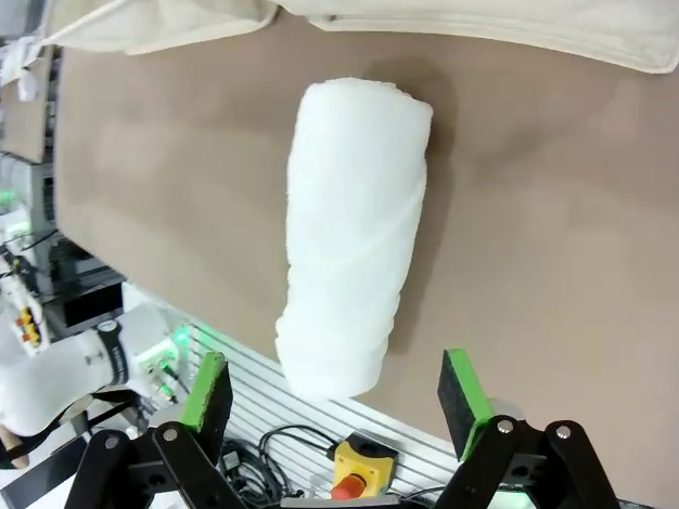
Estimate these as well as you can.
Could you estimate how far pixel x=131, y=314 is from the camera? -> Roughly 72.5 cm
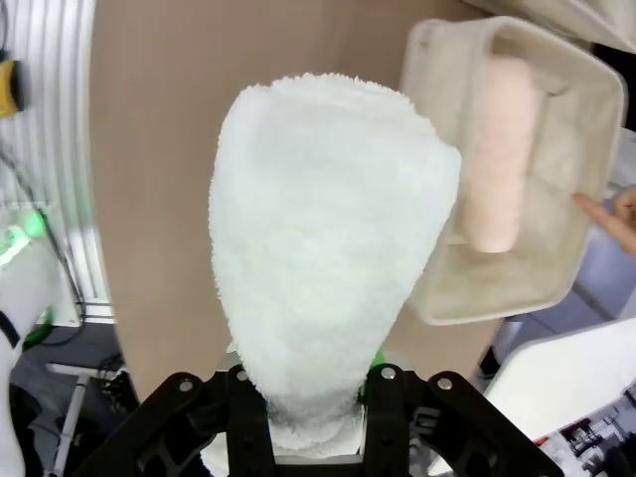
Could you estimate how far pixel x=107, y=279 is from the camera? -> Roughly 37.2 cm
